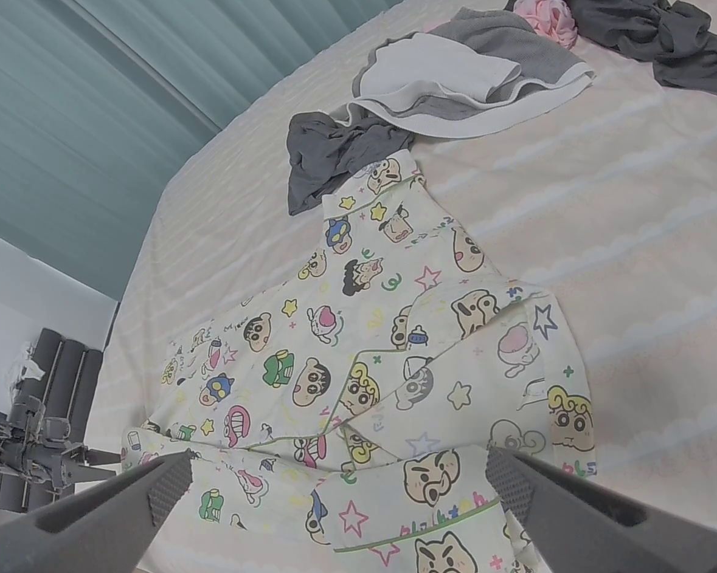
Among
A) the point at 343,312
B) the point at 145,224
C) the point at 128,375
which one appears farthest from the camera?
the point at 145,224

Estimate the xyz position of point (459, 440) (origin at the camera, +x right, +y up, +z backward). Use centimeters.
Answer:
(8.0, -11.9, -22.5)

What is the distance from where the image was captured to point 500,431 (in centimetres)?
21.1

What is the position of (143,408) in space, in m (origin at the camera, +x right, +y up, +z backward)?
(-0.408, -0.231, -0.493)

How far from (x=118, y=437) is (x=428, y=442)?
2.153ft

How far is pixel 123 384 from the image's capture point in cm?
60.0

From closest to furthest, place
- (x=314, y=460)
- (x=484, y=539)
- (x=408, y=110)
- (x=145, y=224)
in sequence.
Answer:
1. (x=484, y=539)
2. (x=314, y=460)
3. (x=408, y=110)
4. (x=145, y=224)

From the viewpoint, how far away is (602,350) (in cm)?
20.5

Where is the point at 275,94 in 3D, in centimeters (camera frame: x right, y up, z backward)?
(-29.0, 70.0, -101.6)

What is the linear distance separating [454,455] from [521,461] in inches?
5.13

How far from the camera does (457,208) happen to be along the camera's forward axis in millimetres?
342

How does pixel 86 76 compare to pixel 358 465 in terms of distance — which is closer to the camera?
pixel 358 465

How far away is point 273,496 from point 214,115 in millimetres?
1616

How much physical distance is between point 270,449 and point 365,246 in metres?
0.25

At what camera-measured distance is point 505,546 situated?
138 millimetres

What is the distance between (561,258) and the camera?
0.834 ft

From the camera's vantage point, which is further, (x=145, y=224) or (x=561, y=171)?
(x=145, y=224)

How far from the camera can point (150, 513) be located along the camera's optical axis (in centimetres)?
5.9

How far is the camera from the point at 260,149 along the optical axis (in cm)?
79.5

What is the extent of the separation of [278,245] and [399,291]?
0.26 metres

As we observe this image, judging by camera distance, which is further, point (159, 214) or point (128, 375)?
point (159, 214)

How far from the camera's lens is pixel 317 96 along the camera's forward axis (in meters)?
0.76

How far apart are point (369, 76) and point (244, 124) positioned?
0.77 metres
